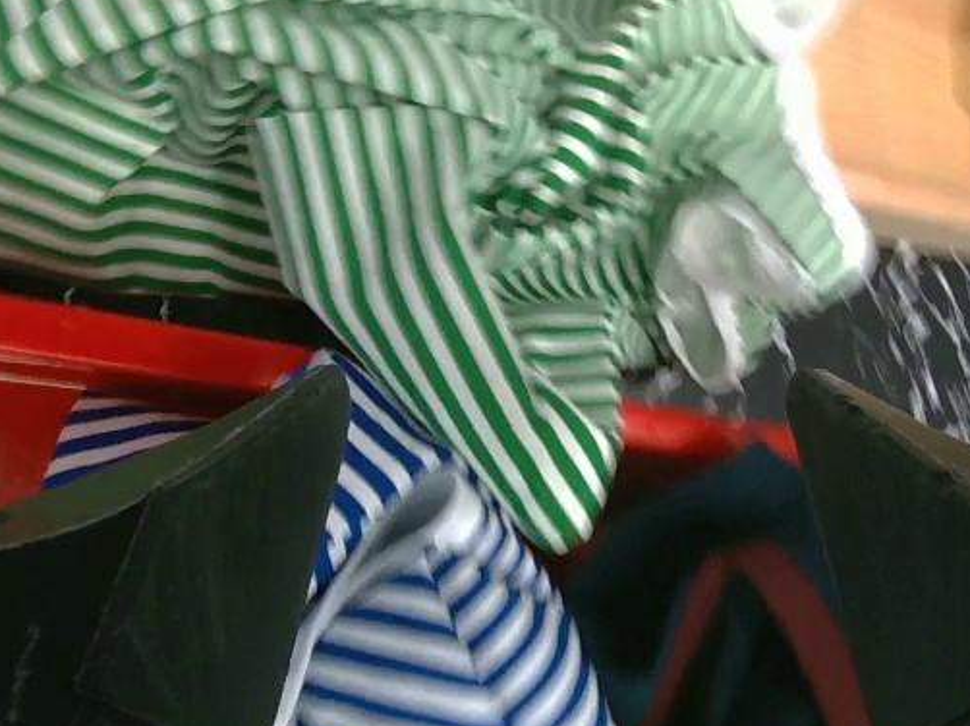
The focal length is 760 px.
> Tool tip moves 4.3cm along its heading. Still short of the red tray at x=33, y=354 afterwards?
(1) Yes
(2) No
(2) No
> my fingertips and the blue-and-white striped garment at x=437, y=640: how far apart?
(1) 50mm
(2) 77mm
(2) 77mm
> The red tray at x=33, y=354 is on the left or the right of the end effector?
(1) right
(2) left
(2) left
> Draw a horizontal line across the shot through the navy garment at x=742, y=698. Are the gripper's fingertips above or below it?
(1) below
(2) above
(2) above
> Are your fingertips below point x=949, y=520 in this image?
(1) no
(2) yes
(1) no
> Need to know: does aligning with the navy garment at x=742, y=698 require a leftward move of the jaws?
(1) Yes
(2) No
(2) No
